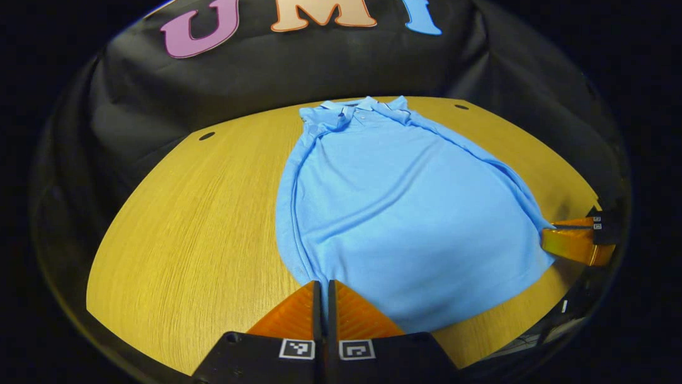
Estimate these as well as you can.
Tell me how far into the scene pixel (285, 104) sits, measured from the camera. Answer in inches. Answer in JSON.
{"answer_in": 23.4}
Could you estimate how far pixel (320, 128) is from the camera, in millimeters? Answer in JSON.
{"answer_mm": 362}
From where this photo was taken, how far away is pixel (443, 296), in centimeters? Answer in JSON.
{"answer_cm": 12.0}
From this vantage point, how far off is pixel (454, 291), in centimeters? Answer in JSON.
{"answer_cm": 12.1}
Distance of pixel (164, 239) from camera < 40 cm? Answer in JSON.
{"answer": true}
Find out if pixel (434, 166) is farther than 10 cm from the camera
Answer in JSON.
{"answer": true}
